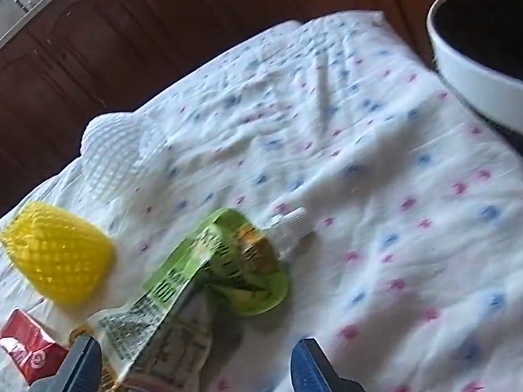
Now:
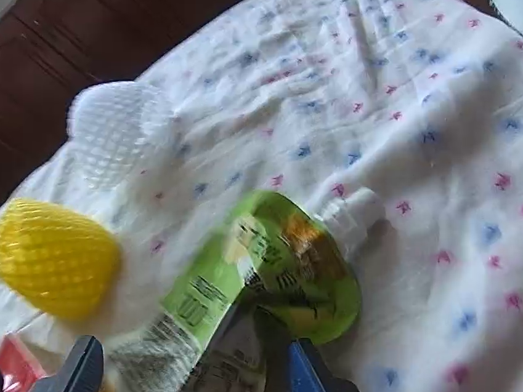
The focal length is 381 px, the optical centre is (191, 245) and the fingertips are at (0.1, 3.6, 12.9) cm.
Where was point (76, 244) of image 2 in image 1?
[78, 241]
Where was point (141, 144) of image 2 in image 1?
[138, 166]
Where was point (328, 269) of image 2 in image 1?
[266, 265]
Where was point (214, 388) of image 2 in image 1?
[175, 348]
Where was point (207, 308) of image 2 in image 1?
[175, 289]
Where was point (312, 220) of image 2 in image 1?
[257, 229]
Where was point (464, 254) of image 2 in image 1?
[367, 254]
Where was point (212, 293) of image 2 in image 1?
[179, 279]
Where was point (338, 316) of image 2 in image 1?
[271, 298]
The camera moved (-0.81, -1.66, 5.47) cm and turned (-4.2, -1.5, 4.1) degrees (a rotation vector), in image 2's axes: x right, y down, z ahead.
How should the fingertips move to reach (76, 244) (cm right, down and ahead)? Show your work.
Match in image 1: (78, 241)
Lens distortion: small
Without the rotation = (78, 241) rotated by (4.2, 1.5, -4.1) degrees = (87, 221)
Parallax in y = 221 - 244 = -23 px
Pixels from centre = 221 - 245 = -24 px
Depth = (focal length · move down - pixels from centre · move ahead) / parallax = (381 · (-1.66) - (-24) · 5.47) / (-23) = (-632.46 - (-131.28)) / (-23) = -501.18 / (-23) = 21.8 cm
Right of the camera ≈ -6.8 cm
Down from the camera ≈ -0.1 cm
Offset = (right, down, depth) - fingertips = (-6.8, -0.1, 21.8) - (0.1, 3.6, 12.9) = (-6.9, -3.7, 8.9) cm
Would closing now pinch that exact spot? no
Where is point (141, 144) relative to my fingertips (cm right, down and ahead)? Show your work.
Match in image 1: (138, 166)
Lens distortion: small
Without the rotation = (138, 166) rotated by (4.2, 1.5, -4.1) degrees = (141, 140)
Parallax in y = 140 - 144 = -4 px, too small to triangulate
Depth ≈ 24.1 cm
Right of the camera ≈ -3.2 cm
Down from the camera ≈ -6.6 cm
Offset = (right, down, depth) - fingertips = (-3.2, -6.6, 24.1) - (0.1, 3.6, 12.9) = (-3.3, -10.2, 11.2) cm
Would closing now pinch that exact spot? no
